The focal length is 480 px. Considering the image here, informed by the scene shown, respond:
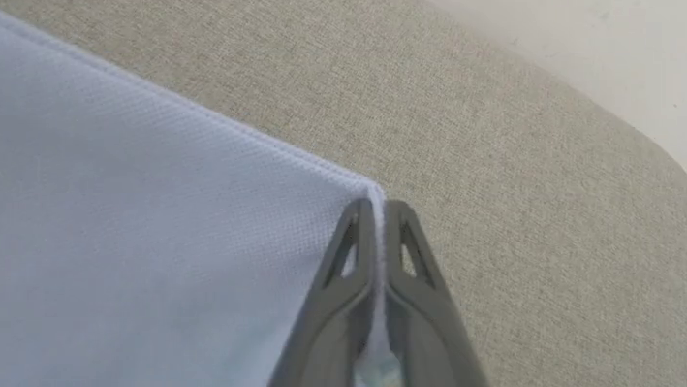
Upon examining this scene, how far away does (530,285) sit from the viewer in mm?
236

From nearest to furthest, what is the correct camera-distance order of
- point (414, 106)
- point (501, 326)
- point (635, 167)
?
1. point (501, 326)
2. point (414, 106)
3. point (635, 167)

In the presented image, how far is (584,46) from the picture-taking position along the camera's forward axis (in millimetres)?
420

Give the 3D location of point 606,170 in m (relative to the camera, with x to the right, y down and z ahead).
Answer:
(0.171, -0.015, 0.298)

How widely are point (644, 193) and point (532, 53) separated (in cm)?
20.1

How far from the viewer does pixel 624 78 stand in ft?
1.42

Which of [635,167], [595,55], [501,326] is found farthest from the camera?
[595,55]

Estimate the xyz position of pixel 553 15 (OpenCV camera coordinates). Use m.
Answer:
(0.191, -0.162, 0.408)

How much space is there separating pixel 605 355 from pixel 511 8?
31.4 centimetres

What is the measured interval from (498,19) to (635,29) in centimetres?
12.0

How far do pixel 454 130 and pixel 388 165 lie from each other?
0.05 meters

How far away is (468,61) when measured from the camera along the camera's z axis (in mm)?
295

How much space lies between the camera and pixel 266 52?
0.24 meters

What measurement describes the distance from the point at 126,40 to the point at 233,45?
4.7 centimetres

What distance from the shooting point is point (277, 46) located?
0.791 ft

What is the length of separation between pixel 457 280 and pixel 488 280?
1.8 centimetres

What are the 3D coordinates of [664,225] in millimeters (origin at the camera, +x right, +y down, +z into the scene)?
(212, 22, 301)

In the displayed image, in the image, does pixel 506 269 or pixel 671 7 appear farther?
pixel 671 7

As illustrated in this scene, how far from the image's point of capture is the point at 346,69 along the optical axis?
0.25m

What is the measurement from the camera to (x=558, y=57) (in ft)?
1.45

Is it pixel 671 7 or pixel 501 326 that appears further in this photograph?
pixel 671 7

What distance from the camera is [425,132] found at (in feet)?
0.82

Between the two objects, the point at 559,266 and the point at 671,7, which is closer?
the point at 559,266
